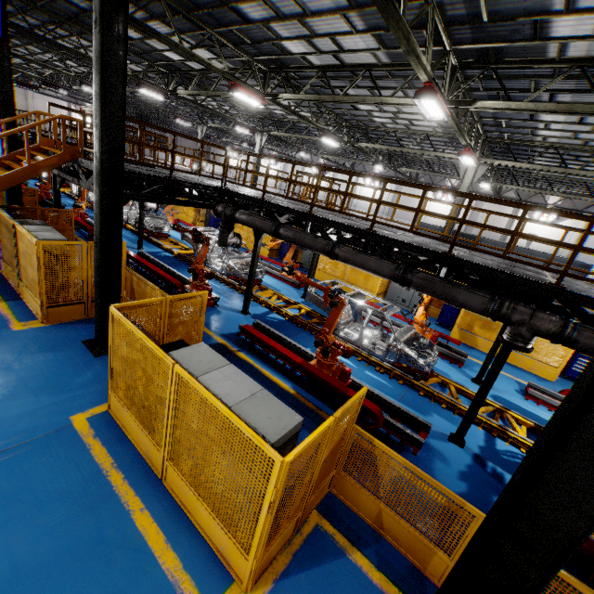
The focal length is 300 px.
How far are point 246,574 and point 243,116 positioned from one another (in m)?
27.0

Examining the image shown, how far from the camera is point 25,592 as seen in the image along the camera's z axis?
3.32 meters

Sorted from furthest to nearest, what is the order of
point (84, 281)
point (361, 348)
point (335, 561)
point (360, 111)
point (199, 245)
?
point (360, 111) > point (199, 245) > point (361, 348) > point (84, 281) > point (335, 561)

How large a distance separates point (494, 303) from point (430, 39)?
6.21m

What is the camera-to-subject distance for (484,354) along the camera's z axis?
13.0 meters

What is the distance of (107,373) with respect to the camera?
673 centimetres

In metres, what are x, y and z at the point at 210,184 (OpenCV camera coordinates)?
(-3.22, -4.19, 11.03)

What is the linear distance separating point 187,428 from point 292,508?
177 cm

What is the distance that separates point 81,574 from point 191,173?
9.72 metres

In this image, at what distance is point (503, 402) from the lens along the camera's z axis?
9531 mm

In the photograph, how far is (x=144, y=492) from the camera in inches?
180

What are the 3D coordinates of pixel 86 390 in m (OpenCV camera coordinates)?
(-4.35, 1.93, 6.15)

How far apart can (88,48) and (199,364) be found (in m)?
21.3

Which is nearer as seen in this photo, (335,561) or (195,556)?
(195,556)

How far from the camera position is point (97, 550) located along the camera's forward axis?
3801mm

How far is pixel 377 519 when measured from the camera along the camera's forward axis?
15.8ft

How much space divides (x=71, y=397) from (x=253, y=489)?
4.71 m

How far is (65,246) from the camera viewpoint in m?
7.57

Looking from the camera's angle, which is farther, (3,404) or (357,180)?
(357,180)

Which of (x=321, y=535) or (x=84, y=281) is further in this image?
(x=84, y=281)

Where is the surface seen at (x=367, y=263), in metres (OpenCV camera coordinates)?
(1.74, -0.84, 7.38)

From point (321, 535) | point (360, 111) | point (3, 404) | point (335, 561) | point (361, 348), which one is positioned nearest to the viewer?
point (335, 561)

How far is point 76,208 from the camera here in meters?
17.1
